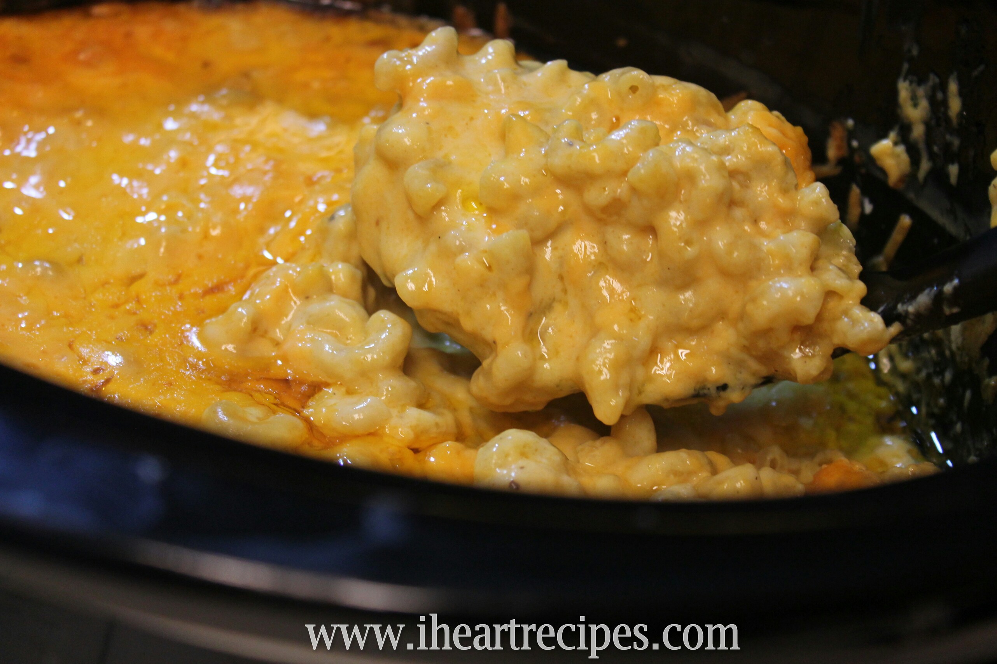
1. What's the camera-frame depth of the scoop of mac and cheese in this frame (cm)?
approximately 26.6 centimetres
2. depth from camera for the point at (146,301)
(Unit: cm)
approximately 31.1 centimetres
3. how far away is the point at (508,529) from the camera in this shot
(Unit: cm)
approximately 18.7 centimetres
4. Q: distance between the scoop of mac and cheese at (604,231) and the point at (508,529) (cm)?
approximately 9.6 centimetres
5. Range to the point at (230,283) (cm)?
approximately 32.0 centimetres
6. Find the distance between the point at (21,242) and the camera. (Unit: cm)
approximately 32.2 centimetres
